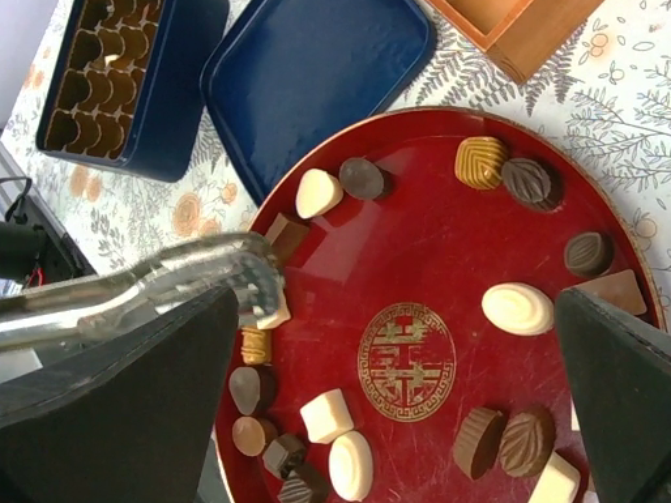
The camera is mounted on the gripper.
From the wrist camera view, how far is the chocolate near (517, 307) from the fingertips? 15.8 cm
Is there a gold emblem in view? Yes, there is.
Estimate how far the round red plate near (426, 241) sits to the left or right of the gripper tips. 1.8 cm to the right
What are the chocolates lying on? The chocolates are on the round red tray.
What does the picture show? Assorted chocolates are scattered on a round red tray, with blue containers and a wooden box nearby on a patterned surface and gripper parts in view.
